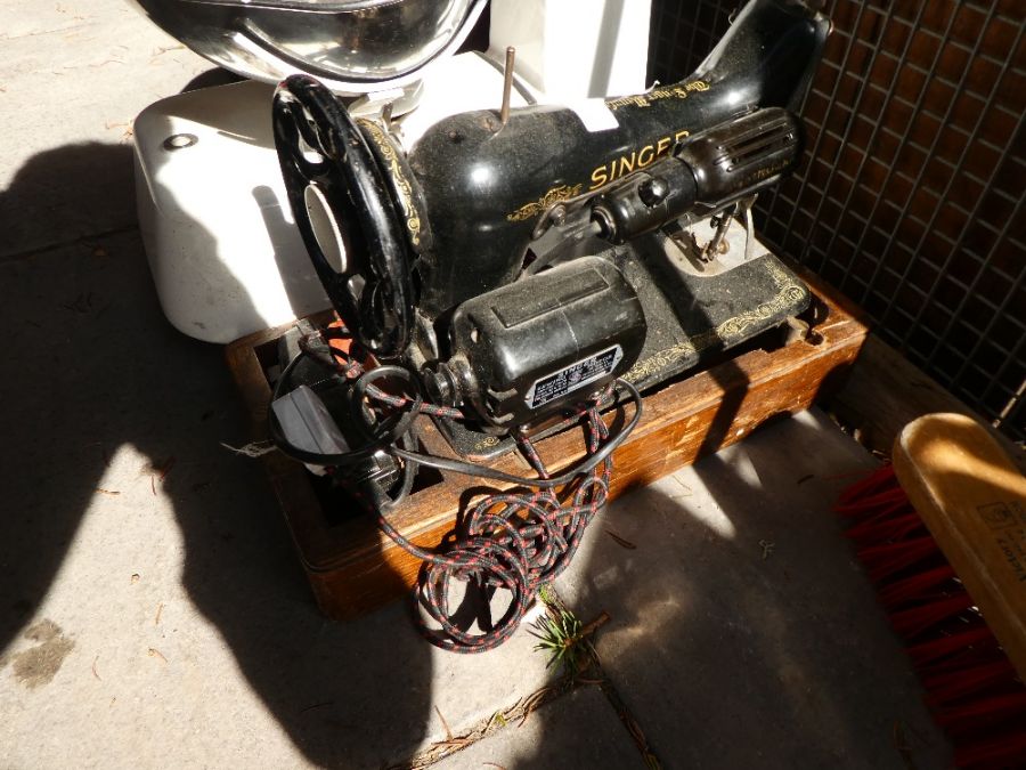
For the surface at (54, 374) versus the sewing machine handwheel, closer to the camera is the sewing machine handwheel.
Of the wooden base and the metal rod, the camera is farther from the wooden base.
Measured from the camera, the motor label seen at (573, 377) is 53.4 centimeters away.
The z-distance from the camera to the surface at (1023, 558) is 51.5 centimeters.
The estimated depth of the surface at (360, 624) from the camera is 59.5 centimeters.
